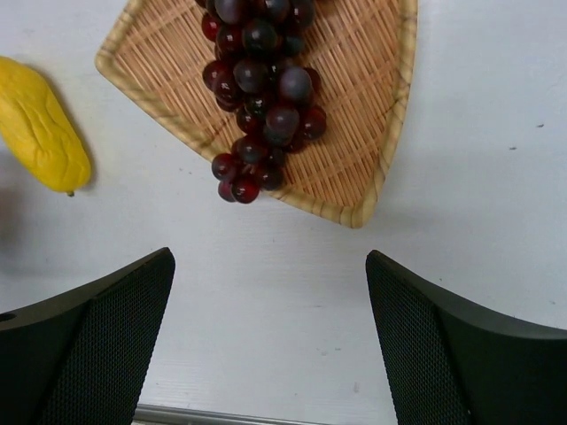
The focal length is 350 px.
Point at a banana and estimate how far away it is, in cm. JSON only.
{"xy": [40, 128], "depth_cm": 28.4}
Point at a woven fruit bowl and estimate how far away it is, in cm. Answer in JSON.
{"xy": [359, 106], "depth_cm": 24.2}
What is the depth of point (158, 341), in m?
0.39
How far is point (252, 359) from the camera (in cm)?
37.3
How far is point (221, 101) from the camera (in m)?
0.22
